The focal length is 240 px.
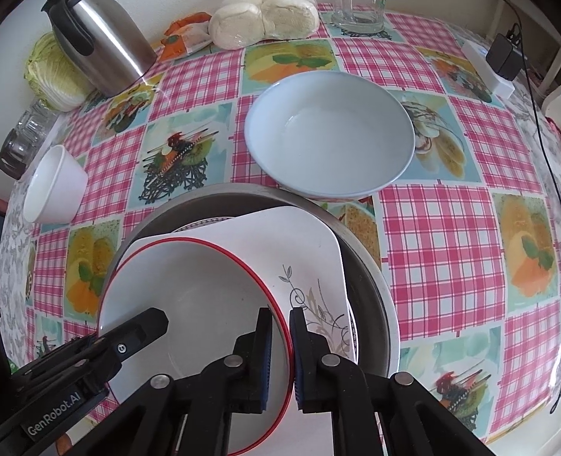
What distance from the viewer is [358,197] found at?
12.9cm

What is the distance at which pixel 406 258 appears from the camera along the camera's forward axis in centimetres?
16.3

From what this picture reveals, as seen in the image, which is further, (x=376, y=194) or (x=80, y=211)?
(x=80, y=211)

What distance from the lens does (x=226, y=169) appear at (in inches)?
8.21

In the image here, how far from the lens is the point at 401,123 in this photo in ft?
0.46

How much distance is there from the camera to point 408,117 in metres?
0.14

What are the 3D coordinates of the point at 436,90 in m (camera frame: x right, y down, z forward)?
(0.185, -0.170, 0.205)

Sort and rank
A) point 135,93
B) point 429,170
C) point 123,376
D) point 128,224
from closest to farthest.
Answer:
point 123,376 → point 429,170 → point 128,224 → point 135,93

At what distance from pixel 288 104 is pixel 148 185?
0.528 feet

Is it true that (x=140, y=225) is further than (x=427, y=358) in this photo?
Yes

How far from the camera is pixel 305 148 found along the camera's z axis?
17.2 cm

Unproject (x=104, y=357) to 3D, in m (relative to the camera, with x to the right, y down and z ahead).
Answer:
(-0.087, 0.061, 0.080)

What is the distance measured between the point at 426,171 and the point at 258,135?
0.485ft

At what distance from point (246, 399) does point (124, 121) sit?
36.3 cm

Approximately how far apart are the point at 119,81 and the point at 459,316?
1.831 feet

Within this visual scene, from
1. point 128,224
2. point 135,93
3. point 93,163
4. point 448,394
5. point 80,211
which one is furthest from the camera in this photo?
point 135,93

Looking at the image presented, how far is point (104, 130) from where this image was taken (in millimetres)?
270

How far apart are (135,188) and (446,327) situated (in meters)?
0.32

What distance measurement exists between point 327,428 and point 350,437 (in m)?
0.10

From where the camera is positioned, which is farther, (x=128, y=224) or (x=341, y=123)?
(x=128, y=224)

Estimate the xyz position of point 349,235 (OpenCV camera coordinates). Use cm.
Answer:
(4.3, 0.4, 14.3)

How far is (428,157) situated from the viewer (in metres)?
0.18

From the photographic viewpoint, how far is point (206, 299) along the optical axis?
14.0 centimetres
